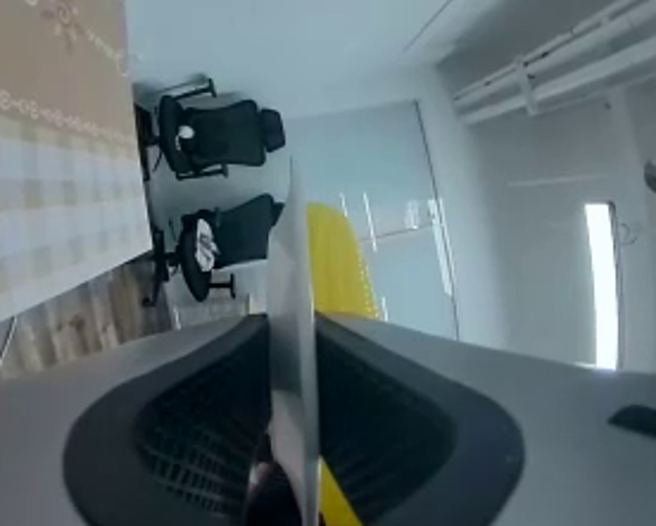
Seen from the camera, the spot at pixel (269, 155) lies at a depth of 269.6 centimetres.
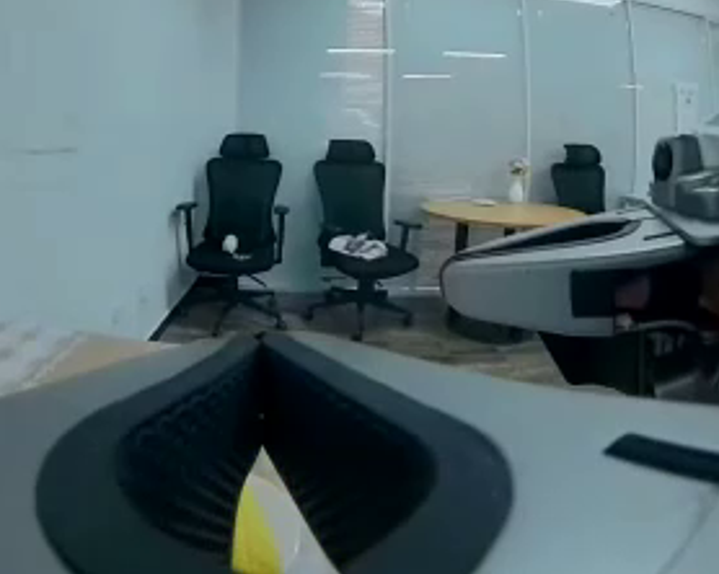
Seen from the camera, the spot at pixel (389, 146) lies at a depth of 268.3 centimetres.
